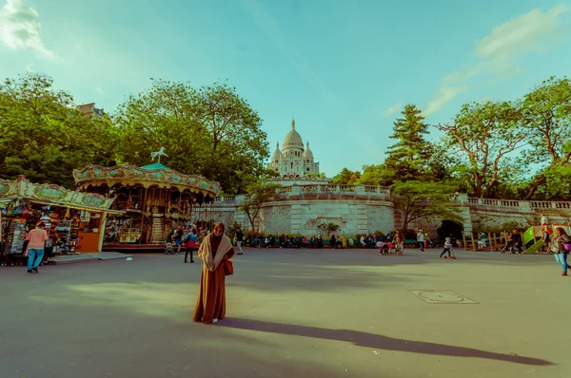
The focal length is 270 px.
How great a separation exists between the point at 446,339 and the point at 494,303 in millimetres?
2617

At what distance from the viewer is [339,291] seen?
6207mm

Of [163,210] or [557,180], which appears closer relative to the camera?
[163,210]

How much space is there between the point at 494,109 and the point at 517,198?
1277cm

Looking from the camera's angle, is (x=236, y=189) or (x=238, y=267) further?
(x=236, y=189)

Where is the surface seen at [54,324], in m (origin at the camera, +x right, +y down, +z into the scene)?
(-3.23, 1.90, 3.84)

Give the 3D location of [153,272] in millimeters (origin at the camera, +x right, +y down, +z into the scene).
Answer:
(-4205, 2657, 8750)

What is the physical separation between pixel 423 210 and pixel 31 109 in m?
35.4

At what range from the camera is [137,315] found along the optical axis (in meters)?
4.29

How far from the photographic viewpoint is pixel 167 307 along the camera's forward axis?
4.79 m

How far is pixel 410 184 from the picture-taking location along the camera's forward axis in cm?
2422

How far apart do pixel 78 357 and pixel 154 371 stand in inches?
37.9

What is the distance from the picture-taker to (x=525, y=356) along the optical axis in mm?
2977

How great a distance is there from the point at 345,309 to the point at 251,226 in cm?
2315

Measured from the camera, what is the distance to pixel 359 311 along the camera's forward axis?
4.61 meters

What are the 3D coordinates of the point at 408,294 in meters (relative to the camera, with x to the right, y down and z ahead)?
(2.63, 2.27, 5.86)

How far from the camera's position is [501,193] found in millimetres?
35562

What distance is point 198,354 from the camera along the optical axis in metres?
2.99

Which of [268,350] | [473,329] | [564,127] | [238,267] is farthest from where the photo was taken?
[564,127]

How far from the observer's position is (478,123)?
102ft

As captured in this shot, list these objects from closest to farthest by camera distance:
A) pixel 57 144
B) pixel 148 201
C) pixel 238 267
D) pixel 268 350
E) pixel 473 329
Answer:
pixel 268 350, pixel 473 329, pixel 238 267, pixel 148 201, pixel 57 144

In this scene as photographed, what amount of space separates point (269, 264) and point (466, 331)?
7.95 meters

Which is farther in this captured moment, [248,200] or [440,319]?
[248,200]
